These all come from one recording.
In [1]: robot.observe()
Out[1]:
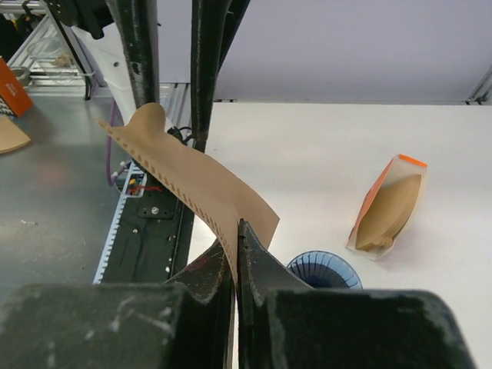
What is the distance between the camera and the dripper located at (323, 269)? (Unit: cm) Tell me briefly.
Maybe 39 cm.
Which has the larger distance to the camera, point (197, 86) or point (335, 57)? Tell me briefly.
Probably point (335, 57).
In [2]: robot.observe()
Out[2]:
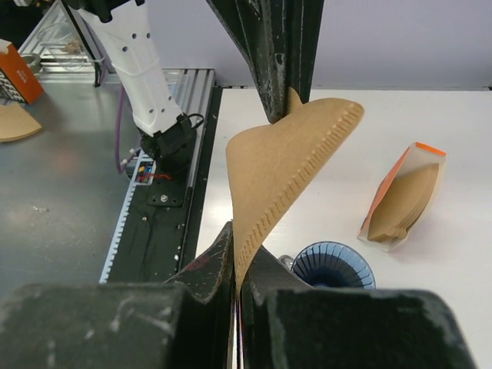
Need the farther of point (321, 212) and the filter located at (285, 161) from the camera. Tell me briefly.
Looks like point (321, 212).
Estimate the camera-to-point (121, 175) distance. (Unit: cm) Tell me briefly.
Its depth is about 62 cm.
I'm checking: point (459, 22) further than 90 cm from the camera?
No.
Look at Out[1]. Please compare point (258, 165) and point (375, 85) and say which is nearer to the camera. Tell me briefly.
Point (258, 165), by the look of it.
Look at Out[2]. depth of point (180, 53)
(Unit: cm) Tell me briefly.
76 cm or so.
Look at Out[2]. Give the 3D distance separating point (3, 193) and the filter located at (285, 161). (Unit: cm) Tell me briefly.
It comes to 74 cm.
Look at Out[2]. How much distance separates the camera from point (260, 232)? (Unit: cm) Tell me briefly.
Maybe 8 cm.
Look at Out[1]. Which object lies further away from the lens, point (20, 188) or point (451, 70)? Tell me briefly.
Probably point (451, 70).
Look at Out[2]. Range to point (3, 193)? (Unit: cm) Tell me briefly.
I'd estimate 61 cm.
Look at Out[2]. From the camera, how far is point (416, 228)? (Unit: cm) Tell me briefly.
Maybe 53 cm.
